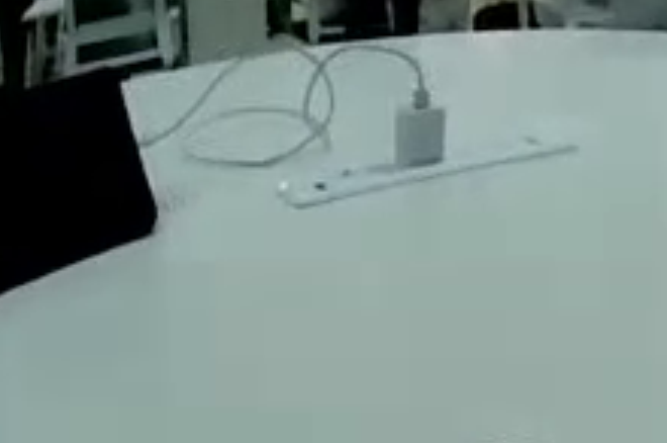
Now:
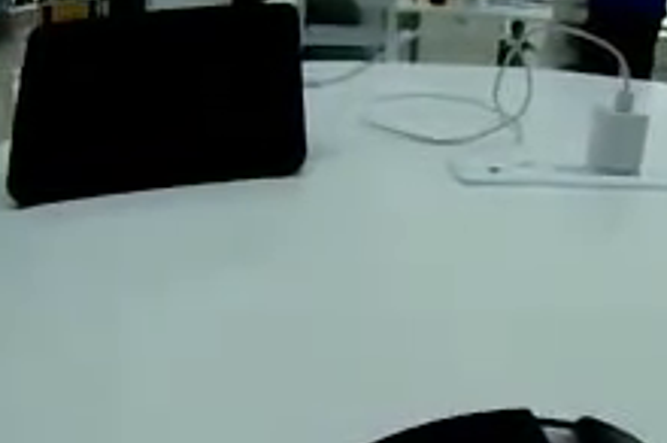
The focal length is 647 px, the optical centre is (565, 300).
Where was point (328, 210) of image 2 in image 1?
[193, 268]
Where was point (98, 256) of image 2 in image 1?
[23, 367]
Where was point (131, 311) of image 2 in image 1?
[83, 413]
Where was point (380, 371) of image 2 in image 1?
[305, 409]
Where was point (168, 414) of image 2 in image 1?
out of view
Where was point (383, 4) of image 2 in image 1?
out of view
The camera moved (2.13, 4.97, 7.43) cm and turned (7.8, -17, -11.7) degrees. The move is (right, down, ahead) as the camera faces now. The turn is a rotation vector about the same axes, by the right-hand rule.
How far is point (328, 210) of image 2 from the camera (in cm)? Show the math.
Match in image 1: (193, 268)
Lens distortion: too large to triangulate
Estimated depth ≈ 37.0 cm
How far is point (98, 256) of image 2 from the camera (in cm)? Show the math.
Match in image 1: (23, 367)
Lens distortion: too large to triangulate
Estimated depth ≈ 27.8 cm
